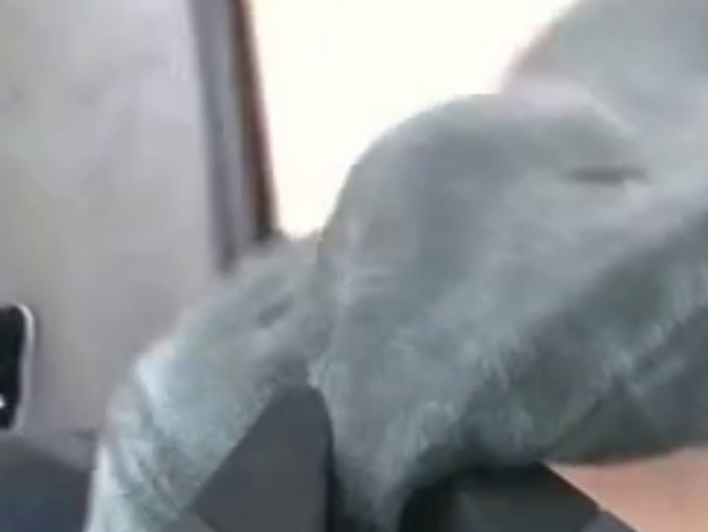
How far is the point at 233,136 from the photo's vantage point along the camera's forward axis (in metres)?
0.342

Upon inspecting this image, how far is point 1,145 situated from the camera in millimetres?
2207

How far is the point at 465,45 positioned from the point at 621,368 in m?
0.225

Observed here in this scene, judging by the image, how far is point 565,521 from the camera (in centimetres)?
7.1

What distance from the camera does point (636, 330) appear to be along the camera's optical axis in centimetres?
8.6

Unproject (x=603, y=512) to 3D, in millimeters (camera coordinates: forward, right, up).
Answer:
(72, 19, -18)

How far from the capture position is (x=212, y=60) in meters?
0.355

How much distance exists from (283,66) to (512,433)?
27.5 centimetres

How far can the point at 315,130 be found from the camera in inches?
12.94

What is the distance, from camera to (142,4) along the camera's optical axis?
6.329 feet

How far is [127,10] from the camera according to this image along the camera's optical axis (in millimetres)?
1965

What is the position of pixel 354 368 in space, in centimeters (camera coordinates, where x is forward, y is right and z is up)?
(9.2, 0.0, -1.0)

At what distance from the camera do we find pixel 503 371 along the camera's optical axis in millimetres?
84

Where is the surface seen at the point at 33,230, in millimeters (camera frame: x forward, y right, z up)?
(2065, -709, 78)
